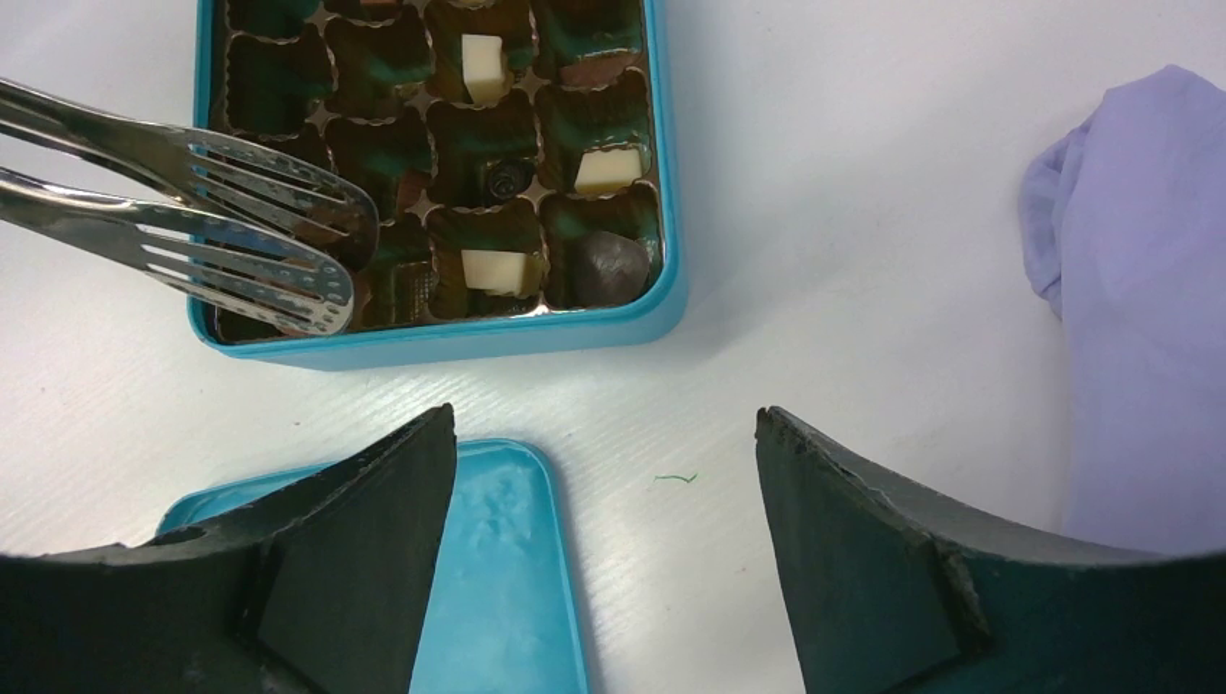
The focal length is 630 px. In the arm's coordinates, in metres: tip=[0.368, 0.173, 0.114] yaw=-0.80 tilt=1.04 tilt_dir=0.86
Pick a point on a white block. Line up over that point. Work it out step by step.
White block: at (610, 166)
Spot straight below the gripper: (645, 429)
Offset right in the image ≈ -0.009 m
Offset up in the image ≈ 0.100 m
Image right, in the arm's axes = (cos(yaw), sin(yaw)) = (cos(-0.80), sin(-0.80)) = (0.697, -0.717)
Image up, in the arm's axes = (-sin(yaw), cos(yaw)) = (0.717, 0.697)
Move = offset right · image right + offset up · image up = -0.009 · (0.697, -0.717) + 0.100 · (0.717, 0.697) = (0.065, 0.076) m
New position = tip + move = (0.368, 0.173) + (0.065, 0.076) = (0.433, 0.249) m
Length of the move = √(0.065² + 0.076²) = 0.100 m
Lined up already (within 0.02 m)? 0.100 ≥ 0.02, so no
